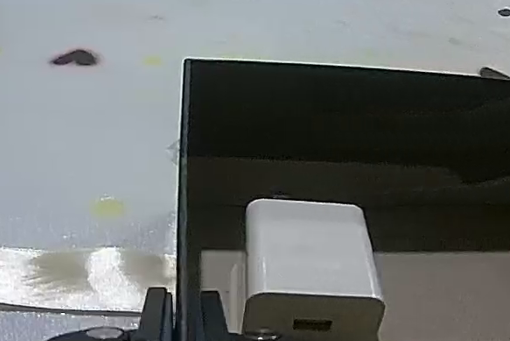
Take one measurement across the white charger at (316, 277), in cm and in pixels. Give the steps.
Physical size ~ 4.3 cm
Edges: (245, 275), (377, 279)
Size in pixels = sqrt((377 - 245)**2 + (279 - 275)**2) = 132 px
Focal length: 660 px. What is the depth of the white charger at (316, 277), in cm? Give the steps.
Distance from the camera = focal length * physical size / size in pixels = 660 * 4.3 / 132 = 21.5 cm
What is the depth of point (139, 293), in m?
0.23
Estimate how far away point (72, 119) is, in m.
0.34
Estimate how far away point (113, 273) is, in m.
0.24
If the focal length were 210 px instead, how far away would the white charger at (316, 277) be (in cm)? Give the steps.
Distance from the camera = focal length * physical size / size in pixels = 210 * 4.3 / 132 = 6.8 cm
